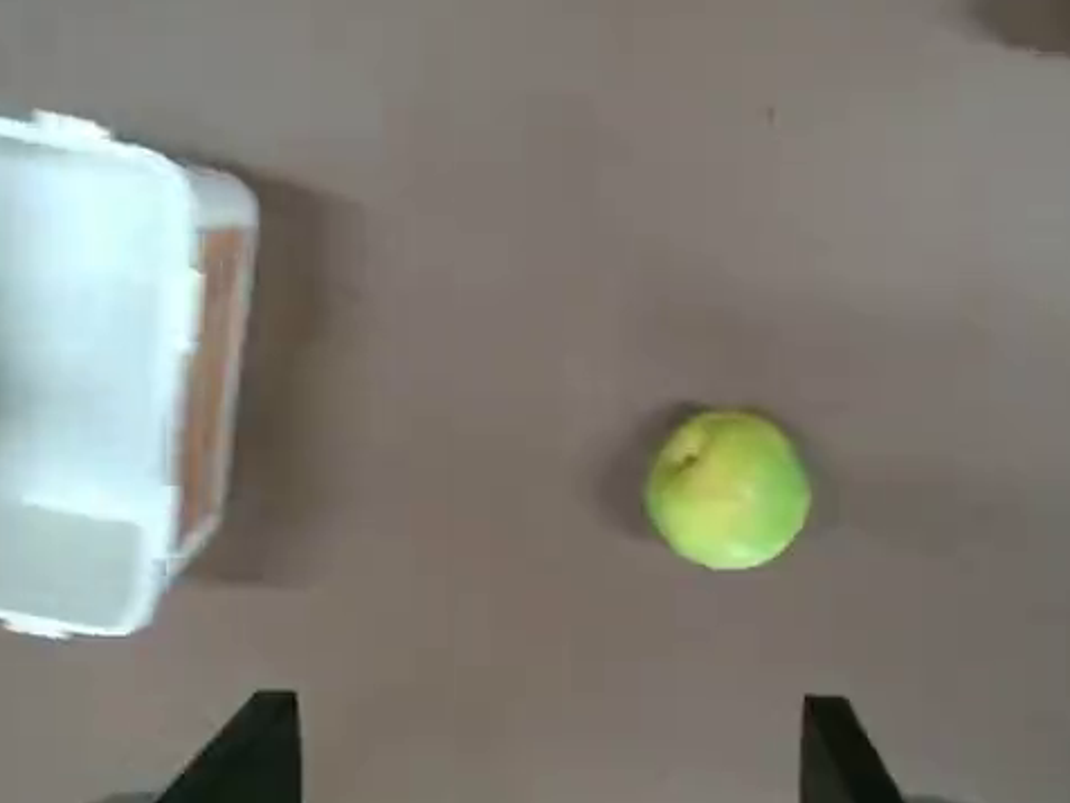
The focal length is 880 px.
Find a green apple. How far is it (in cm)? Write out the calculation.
Position in the image: (727, 489)
Edges: (670, 432), (785, 547)
Span in the image = sqrt((785 - 670)**2 + (547 - 432)**2) = 163 px
Actual span ~ 8.3 cm
Depth = focal length * actual span / span in the image = 880 * 8.3 / 163 = 44.8 cm
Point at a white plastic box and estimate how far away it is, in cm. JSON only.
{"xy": [12, 361], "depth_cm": 45.5}
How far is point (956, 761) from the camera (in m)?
0.538
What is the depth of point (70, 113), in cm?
42.6
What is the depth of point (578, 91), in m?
0.431
